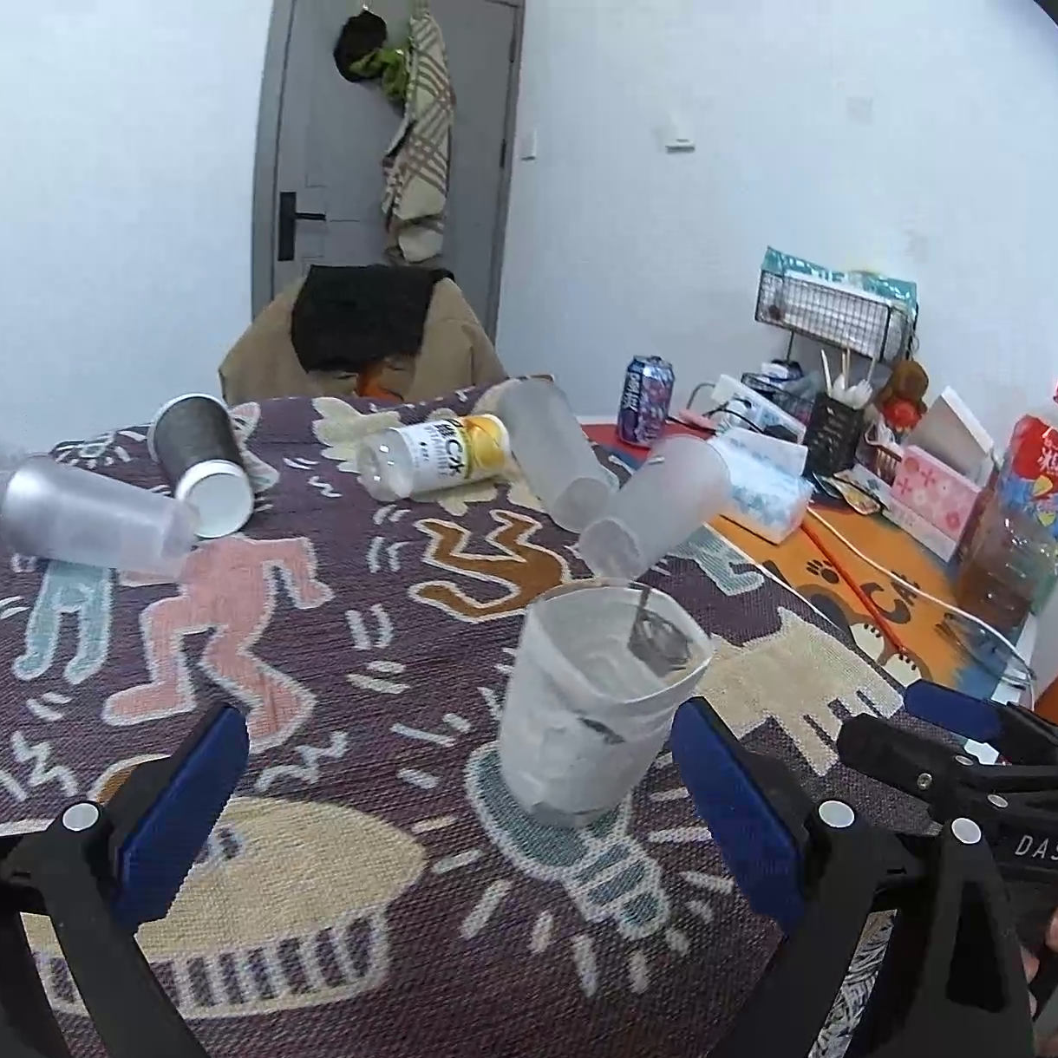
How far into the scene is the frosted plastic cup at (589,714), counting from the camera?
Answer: 16.7 centimetres
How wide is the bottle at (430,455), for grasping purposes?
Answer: 5.9 centimetres
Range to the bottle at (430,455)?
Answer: 44.9 centimetres
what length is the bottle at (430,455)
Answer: 14.0 centimetres
